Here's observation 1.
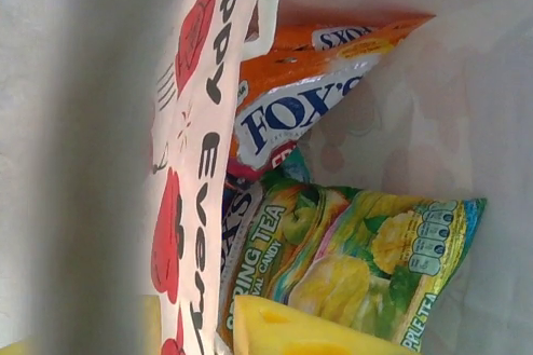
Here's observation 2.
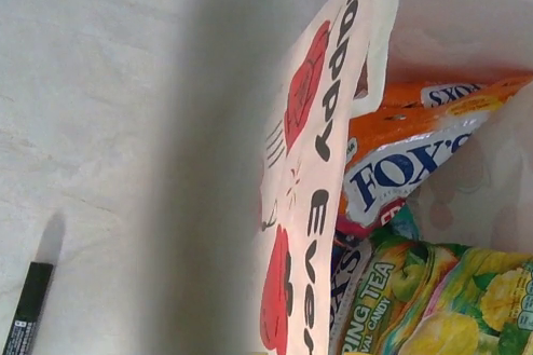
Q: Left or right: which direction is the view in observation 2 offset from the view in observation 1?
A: left
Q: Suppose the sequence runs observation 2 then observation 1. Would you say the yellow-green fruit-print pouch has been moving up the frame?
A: yes
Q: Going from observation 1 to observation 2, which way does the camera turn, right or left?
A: left
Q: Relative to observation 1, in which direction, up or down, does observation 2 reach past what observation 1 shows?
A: up
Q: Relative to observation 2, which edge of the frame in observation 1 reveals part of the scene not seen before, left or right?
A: right
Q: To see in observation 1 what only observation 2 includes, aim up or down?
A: up
